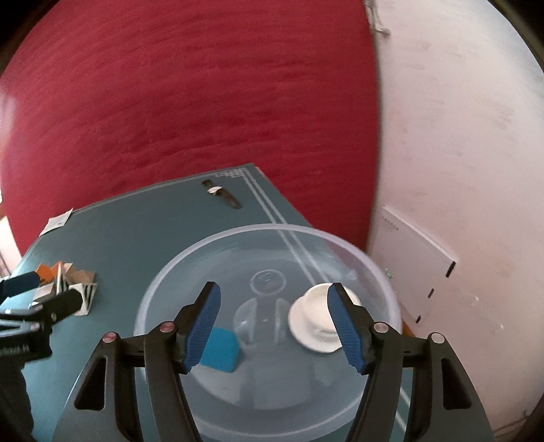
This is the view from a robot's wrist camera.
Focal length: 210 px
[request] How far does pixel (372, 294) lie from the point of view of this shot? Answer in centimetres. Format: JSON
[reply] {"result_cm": 17.7}
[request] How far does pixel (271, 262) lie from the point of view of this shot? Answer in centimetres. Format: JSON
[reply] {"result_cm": 24.6}
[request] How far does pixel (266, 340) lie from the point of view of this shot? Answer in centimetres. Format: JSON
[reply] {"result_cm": 16.5}
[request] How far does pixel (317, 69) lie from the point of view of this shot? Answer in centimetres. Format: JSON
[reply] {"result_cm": 50.6}
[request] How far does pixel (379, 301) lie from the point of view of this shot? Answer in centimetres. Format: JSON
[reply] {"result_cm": 16.4}
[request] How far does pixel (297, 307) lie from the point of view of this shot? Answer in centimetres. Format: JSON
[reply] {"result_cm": 18.1}
